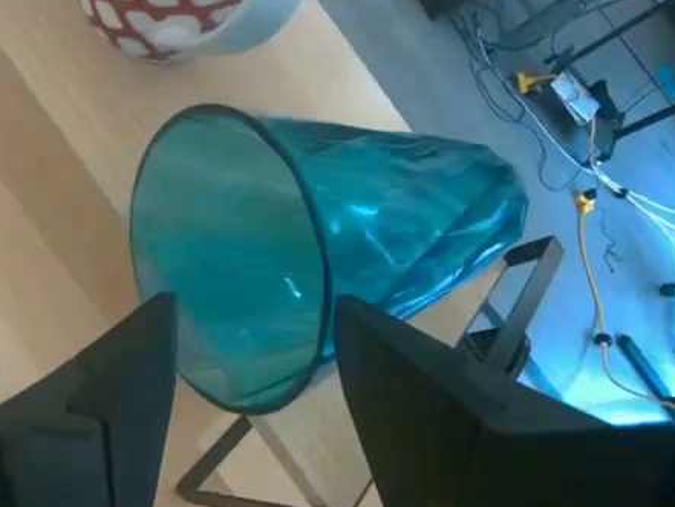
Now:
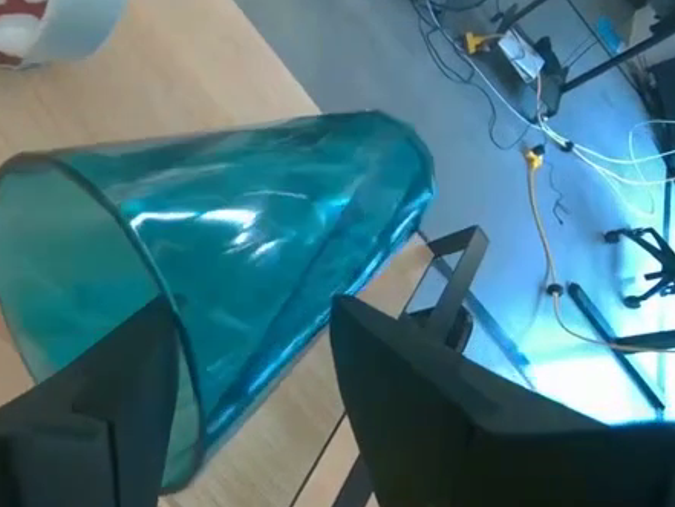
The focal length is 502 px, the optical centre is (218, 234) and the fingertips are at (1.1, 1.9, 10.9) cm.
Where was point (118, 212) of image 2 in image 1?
[303, 176]
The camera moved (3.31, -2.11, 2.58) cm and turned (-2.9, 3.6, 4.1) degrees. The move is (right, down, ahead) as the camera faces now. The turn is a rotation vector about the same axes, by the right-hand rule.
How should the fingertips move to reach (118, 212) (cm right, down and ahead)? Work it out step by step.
Same point in image 1: (303, 176)
Lens distortion: small
Corrected for the turn = (303, 176) rotated by (2.9, -3.6, -4.1) degrees = (266, 146)
Shift in x = 266 − 118 = 148 px
Pixels from centre = 266 − 218 = 48 px
Depth = (focal length × move right − pixels from centre × move ahead) / shift = (502 × 3.31 − 48 × 2.58) / 148 = (1661.62 − 123.84) / 148 = 1537.78 / 148 = 10.4 cm
Right of the camera = (x − centre x) × depth / focal length = (118 − 218) × 10.4 / 502 = -2.1 cm
Down from the camera = (y − centre y) × depth / focal length = (212 − 234) × 10.4 / 502 = -0.5 cm
From the fingertips = (right, down, depth) − fingertips = (-2.1, -0.5, 10.4) − (1.1, 1.9, 10.9) = (-3.2, -2.4, -0.5) cm
Is that point where the fingertips would close? no
